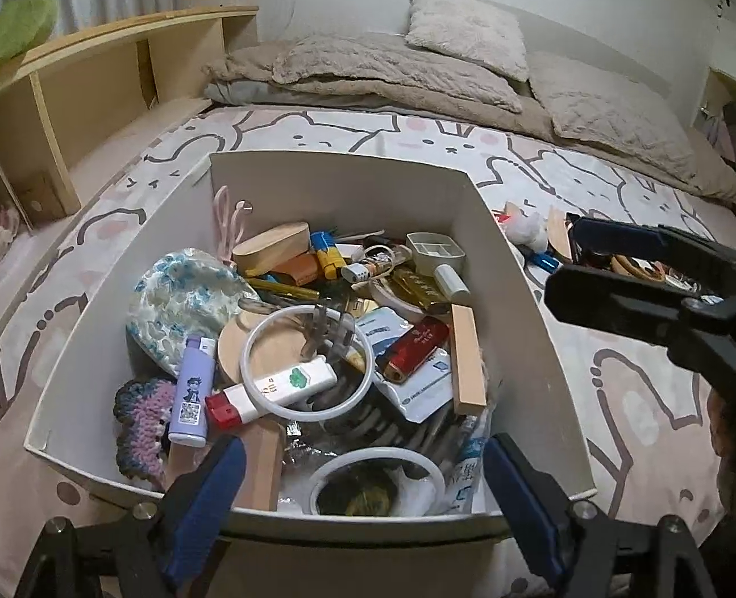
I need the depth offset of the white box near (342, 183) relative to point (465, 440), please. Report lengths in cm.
roughly 14.1 cm

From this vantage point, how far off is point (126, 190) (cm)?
roughly 44.7 cm

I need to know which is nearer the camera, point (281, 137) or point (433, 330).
point (433, 330)

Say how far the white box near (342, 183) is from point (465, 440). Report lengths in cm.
roughly 26.2 cm

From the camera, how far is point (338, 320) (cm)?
roughly 23.2 cm

